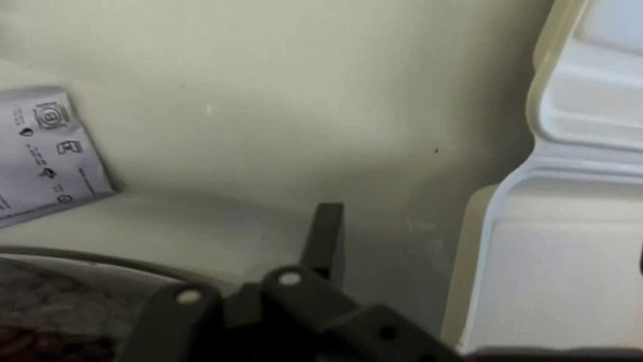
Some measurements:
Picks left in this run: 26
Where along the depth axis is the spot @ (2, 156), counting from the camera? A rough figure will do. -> roughly 256 mm
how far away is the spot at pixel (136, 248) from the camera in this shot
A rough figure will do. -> roughly 292 mm
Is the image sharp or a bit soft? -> A bit soft and blurry
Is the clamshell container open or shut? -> Open
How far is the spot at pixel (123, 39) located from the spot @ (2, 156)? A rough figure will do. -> roughly 76 mm
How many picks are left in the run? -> 26 picks
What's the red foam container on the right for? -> The foam container on the right is white, not red, and its purpose isn't clear.
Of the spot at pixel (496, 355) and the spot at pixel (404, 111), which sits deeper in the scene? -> the spot at pixel (404, 111)
